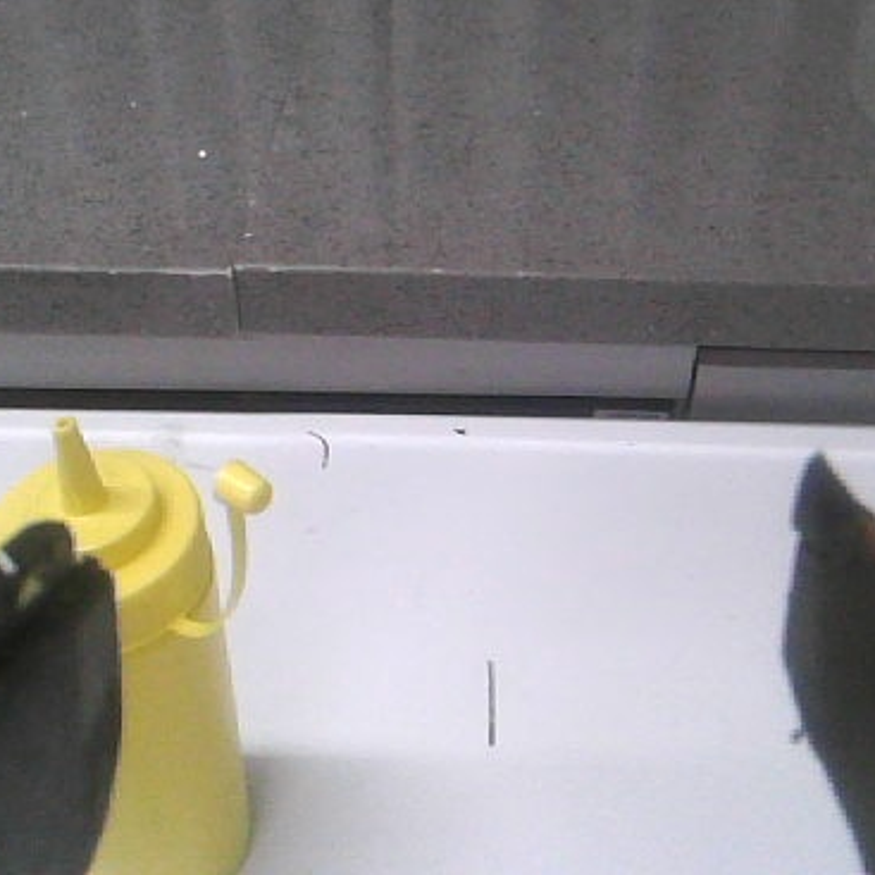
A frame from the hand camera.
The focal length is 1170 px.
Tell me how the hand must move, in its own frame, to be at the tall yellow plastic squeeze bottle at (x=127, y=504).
Shift 3.3 inches to the left, 3.9 inches down and 7.1 inches forward.
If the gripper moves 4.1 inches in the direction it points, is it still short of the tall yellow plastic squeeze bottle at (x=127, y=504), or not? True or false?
true
